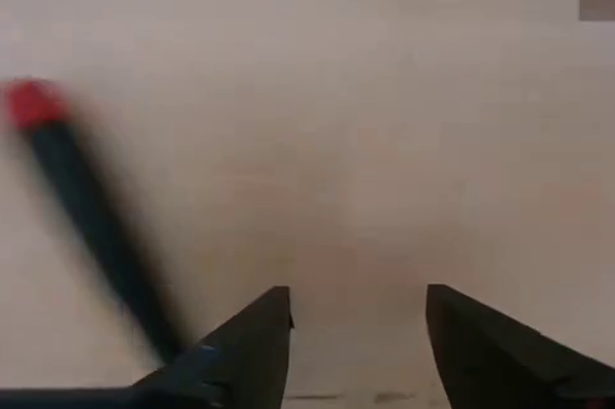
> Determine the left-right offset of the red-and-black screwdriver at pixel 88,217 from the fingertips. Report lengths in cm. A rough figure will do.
7 centimeters left
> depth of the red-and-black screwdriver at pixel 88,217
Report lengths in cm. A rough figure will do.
Roughly 10 centimeters
